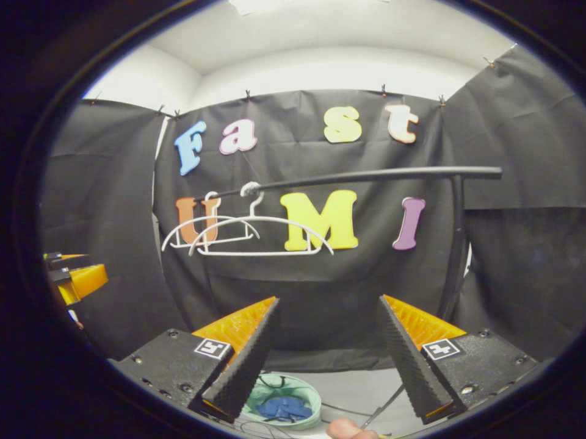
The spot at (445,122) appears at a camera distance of 79 centimetres.
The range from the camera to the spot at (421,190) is 83 centimetres.
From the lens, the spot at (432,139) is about 80 centimetres away.
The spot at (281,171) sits 96 centimetres from the camera.
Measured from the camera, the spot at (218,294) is 101 centimetres away.
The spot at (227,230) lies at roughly 100 centimetres from the camera.
